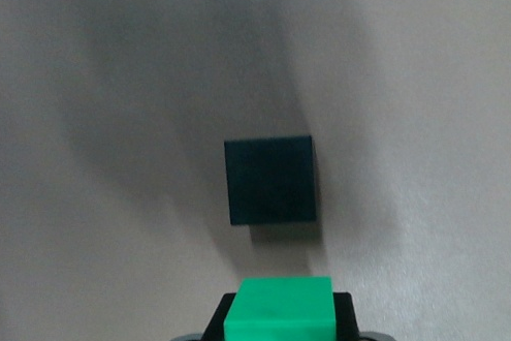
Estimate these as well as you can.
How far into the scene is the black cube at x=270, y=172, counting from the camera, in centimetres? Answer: 15.5 centimetres
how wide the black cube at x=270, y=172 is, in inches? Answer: 1.3 inches
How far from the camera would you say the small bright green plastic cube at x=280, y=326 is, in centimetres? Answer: 12.3 centimetres
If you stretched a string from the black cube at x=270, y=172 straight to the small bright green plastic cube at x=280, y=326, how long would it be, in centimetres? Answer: 5.7 centimetres
